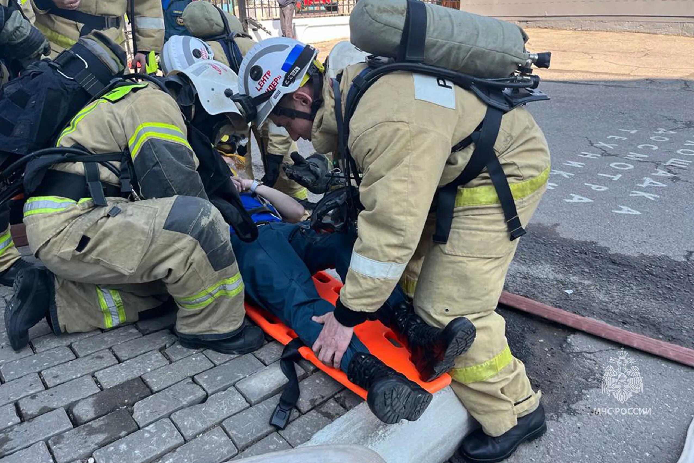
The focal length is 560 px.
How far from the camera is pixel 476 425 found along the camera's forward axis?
7.86ft

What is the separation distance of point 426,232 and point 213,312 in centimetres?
106

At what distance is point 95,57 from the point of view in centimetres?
262

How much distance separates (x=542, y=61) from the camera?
7.52 feet

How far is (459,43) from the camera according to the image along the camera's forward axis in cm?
206

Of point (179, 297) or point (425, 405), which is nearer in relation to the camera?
point (425, 405)

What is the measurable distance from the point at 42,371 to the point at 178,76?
1.52 m

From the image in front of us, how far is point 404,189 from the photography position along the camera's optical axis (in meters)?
1.93

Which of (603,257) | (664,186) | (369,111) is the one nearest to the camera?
(369,111)

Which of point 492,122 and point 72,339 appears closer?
point 492,122

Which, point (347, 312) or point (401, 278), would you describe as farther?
point (401, 278)

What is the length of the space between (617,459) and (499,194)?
3.75ft

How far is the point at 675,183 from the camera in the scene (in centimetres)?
507

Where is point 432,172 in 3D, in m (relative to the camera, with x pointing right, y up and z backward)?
(0.30, 0.20, -1.95)

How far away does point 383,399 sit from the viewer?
6.57 ft

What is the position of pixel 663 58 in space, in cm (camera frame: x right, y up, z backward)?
(677, 371, -1201)

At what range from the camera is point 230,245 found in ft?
8.45

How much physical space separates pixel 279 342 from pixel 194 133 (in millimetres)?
1111

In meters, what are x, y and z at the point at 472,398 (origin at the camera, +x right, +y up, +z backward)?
(0.52, -0.69, -2.33)

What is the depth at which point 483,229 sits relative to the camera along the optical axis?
227cm

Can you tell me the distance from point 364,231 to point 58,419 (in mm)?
1373

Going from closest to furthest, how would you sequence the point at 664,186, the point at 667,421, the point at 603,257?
the point at 667,421 → the point at 603,257 → the point at 664,186

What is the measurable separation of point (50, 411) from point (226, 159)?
2.02 metres
